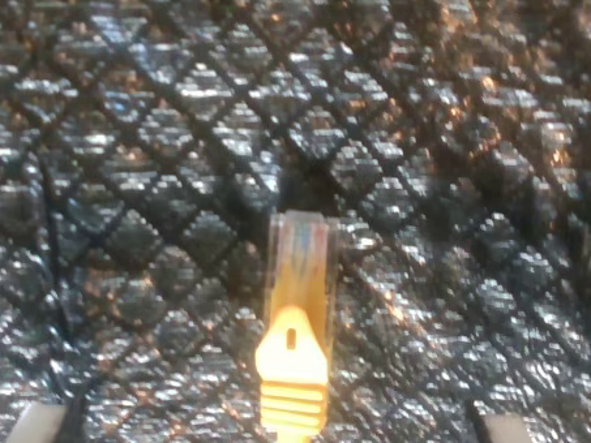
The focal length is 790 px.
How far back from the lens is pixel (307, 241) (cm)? 13 centimetres
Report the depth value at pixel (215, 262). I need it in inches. 5 inches
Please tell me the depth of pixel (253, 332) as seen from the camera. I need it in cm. 14 centimetres
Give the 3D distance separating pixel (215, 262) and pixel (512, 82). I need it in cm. 6 centimetres
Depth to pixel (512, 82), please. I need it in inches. 5 inches
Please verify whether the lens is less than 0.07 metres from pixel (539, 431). no
